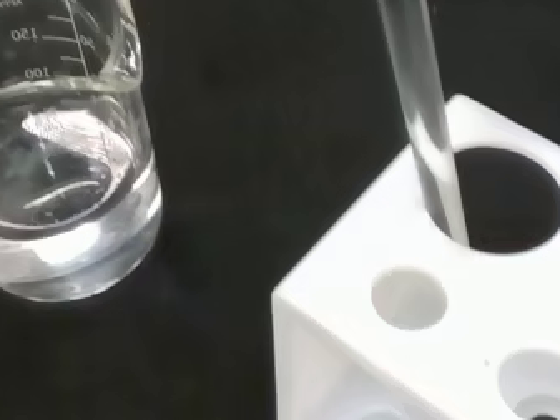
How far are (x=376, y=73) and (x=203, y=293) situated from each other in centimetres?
10.8

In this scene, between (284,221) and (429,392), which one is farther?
(284,221)

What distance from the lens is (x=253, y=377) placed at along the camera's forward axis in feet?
0.98

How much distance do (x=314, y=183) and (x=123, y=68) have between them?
0.11 m

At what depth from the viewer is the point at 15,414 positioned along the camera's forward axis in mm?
293

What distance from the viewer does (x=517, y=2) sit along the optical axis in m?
0.39

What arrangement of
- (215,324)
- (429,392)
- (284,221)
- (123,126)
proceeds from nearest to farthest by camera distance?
(429,392) → (123,126) → (215,324) → (284,221)

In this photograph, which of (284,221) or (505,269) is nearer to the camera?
(505,269)

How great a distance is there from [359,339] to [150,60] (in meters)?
0.20

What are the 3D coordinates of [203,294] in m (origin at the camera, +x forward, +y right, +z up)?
(0.314, -0.024, -0.026)

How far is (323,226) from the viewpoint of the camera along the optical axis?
0.33 meters

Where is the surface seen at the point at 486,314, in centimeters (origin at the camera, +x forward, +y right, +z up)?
(20.9, 4.2, -2.1)

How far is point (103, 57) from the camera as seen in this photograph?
11.68 inches

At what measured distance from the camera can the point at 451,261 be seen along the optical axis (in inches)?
8.53

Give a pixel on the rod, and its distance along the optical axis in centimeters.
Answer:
(392,0), 17.9 centimeters

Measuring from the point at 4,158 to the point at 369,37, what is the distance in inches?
6.18

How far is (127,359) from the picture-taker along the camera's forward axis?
0.30 m

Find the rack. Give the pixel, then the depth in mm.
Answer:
(494, 395), 198 mm

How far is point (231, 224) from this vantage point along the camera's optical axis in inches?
12.96
